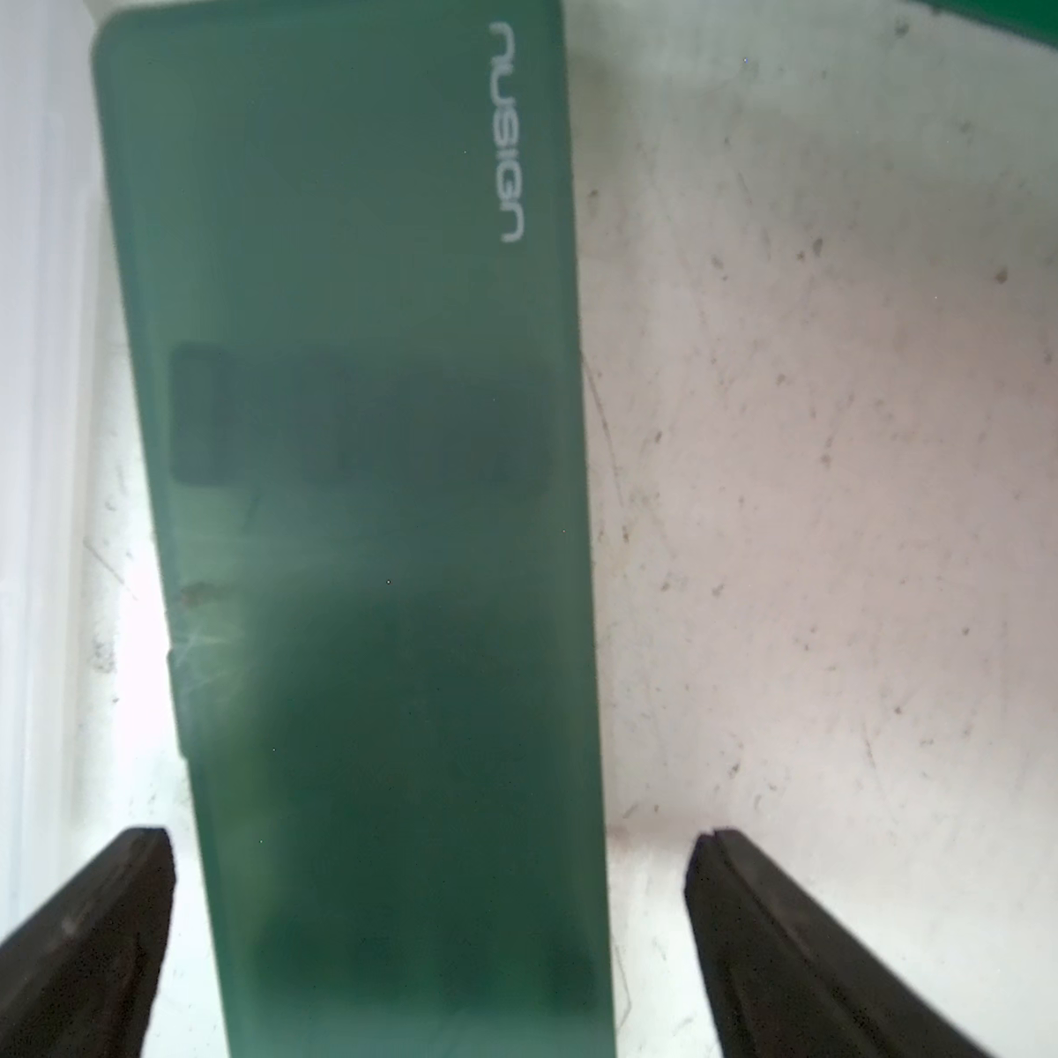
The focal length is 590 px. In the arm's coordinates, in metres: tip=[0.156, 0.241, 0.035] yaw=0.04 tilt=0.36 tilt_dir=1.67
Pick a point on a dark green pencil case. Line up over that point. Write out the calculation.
Dark green pencil case: pixel (359, 458)
Where the gripper would land: (455, 844)
Offset right in the image ≈ -0.017 m
Offset up in the image ≈ 0.062 m
Image right, in the arm's axes = (cos(yaw), sin(yaw)) = (cos(0.04), sin(0.04)) = (0.999, 0.040)
Image up, in the arm's axes = (-sin(yaw), cos(yaw)) = (-0.040, 0.999)
Move = offset right * image right + offset up * image up = -0.017 * (0.999, 0.040) + 0.062 * (-0.040, 0.999) = (-0.019, 0.061) m
Target = tip + move = (0.156, 0.241) + (-0.019, 0.061) = (0.137, 0.302) m
Distance to move = sqrt((-0.019)^2 + 0.061^2) = 0.064 m
Lined up before the move (within 0.02 m)? 0.064 >= 0.02, so no
